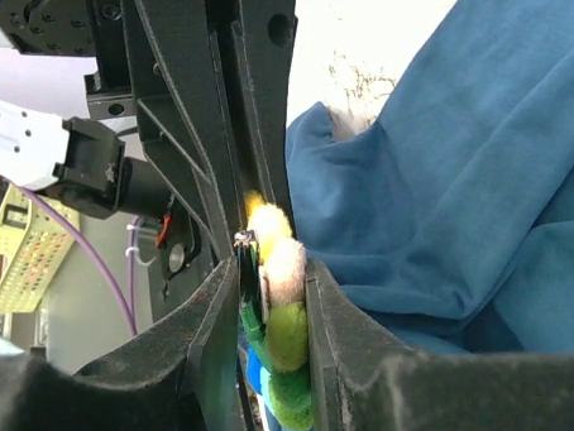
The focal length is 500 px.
- From the camera, how far is the spot at column 379, row 296, in centimeters?
- That's 22.5 cm.
- distance the spot at column 395, row 89 and the spot at column 189, row 410
[centimeters]
- Best guess: 29.3 cm.
- how far away is the spot at column 497, row 310 from the camera in this shot
[centimeters]
- Close to 24.9 cm.
- Camera-wise, the spot at column 27, row 118 or the spot at column 189, row 410, which is closer?
- The spot at column 189, row 410 is nearer.
- Roughly how much farther back than the spot at column 541, row 360 is the spot at column 395, row 89, in centimeters?
- Something like 30.4 cm.
- Any idea how far the spot at column 377, row 330 is from the spot at column 27, row 118, in centimeters?
- Approximately 44.7 cm.
- What's the camera depth reading for the spot at column 377, row 330, in centimeters?
- 9.0 cm or so.
